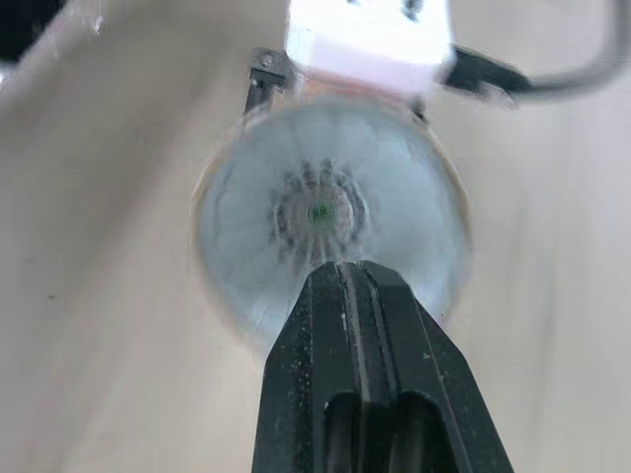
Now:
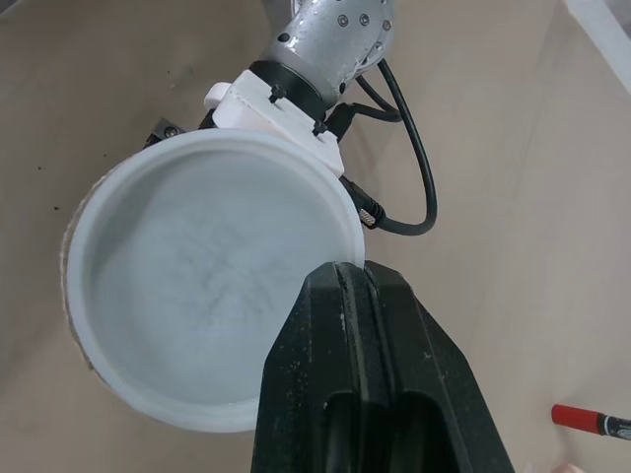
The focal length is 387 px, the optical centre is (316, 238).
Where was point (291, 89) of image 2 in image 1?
moved
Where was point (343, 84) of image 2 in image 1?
moved
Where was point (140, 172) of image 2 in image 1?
moved
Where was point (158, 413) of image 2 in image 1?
moved
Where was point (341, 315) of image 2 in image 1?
on the gripper
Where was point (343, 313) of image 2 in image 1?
on the gripper
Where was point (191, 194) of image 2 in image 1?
moved
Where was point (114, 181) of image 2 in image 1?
moved
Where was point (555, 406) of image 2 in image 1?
out of view
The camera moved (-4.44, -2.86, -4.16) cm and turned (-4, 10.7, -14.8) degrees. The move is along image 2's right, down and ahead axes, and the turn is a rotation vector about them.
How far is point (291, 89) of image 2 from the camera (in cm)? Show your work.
In image 1: it moved, so can't triangulate
Depth by eye: about 18.4 cm
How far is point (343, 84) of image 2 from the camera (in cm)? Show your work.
In image 1: it moved, so can't triangulate
Depth by eye: about 20.6 cm
